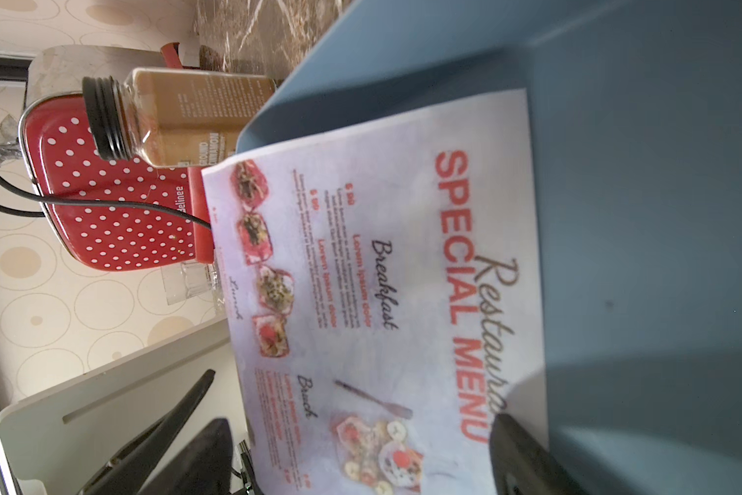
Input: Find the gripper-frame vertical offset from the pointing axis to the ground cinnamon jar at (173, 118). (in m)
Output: Up 0.065 m.
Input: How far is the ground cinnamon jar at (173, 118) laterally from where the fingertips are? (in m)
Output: Left 0.106 m.
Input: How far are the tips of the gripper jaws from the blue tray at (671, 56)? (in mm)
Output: Approx. 105 mm.
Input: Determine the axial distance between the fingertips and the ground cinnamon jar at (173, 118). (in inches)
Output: Approx. 5.2 in.
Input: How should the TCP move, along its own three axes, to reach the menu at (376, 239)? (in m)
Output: Right 0.004 m; up 0.045 m; forward 0.029 m.
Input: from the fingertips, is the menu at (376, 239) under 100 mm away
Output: Yes.
